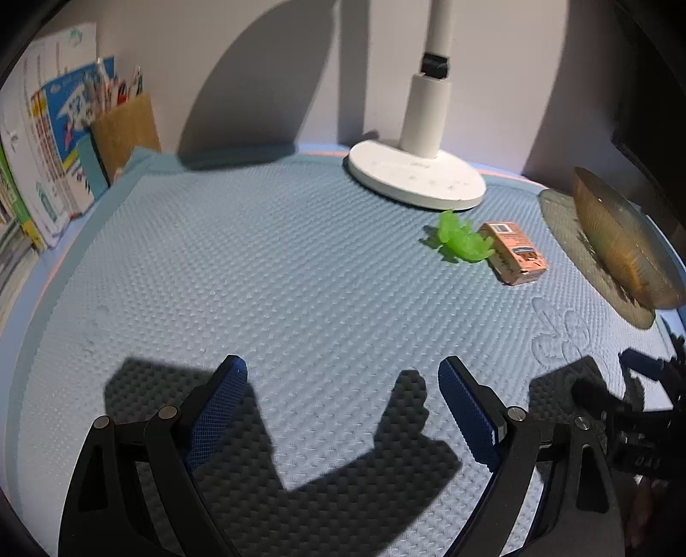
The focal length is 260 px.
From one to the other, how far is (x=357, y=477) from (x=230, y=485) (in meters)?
0.058

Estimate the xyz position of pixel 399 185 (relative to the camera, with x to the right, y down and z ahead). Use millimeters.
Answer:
(53, -90, 221)

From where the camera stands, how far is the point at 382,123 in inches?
12.48

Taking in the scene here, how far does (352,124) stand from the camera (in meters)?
0.318

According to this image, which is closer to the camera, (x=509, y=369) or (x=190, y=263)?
(x=509, y=369)

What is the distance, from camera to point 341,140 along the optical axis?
13.26 inches

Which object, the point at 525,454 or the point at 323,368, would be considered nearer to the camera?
the point at 525,454

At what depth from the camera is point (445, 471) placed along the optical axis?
95mm

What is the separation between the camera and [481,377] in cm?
12.7

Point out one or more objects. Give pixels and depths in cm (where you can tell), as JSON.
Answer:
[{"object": "brown pen holder", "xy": [124, 129]}, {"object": "mat", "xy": [257, 279], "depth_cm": 16.1}, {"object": "orange box", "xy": [514, 253], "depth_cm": 16.8}, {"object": "green plastic toy", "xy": [461, 240], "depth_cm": 18.2}, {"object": "amber ribbed bowl", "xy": [621, 244]}]

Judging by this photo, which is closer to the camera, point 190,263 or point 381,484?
point 381,484

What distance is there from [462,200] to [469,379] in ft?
0.602

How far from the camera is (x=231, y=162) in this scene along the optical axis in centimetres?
26.4

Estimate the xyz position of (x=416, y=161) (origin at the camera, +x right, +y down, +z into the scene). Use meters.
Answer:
(0.085, -0.139, 0.263)

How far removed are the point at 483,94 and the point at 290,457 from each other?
0.451m

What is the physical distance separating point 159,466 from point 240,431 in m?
0.064

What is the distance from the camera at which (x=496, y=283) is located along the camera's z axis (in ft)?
0.573

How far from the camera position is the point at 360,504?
0.086m
